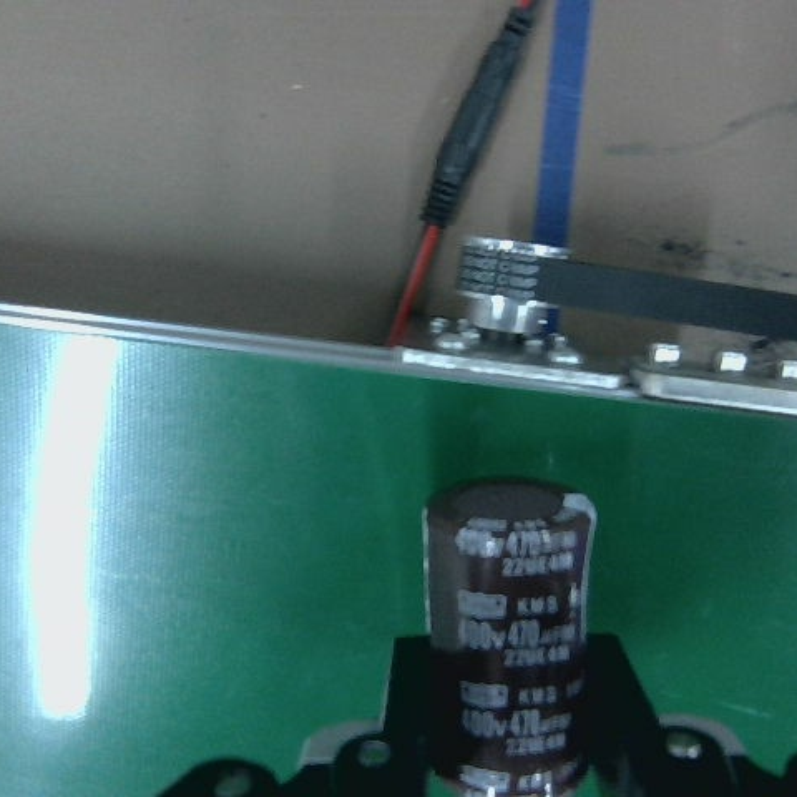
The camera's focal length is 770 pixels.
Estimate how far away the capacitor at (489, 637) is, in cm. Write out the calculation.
Real size ≈ 2.8 cm
Edge pixels: (430, 637), (585, 637)
Size in pixels = 585 - 430 = 155 px
Distance = focal length * real size / size in pixels = 770 * 2.8 / 155 = 13.9 cm
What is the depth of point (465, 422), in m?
0.159
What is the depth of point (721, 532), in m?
0.166
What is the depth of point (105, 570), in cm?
16.4
